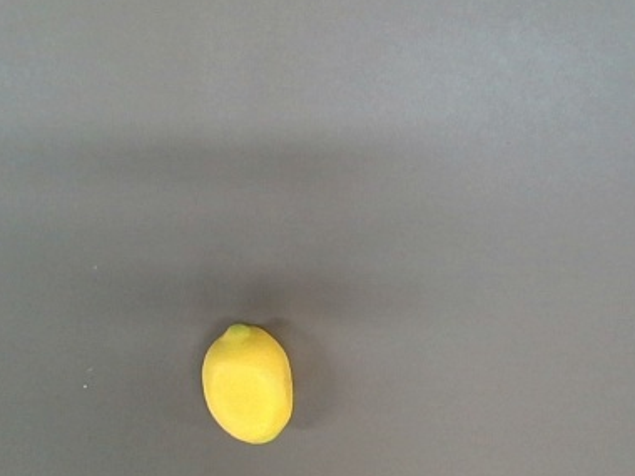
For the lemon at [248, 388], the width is 6 cm.
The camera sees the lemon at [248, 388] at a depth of 45 cm.
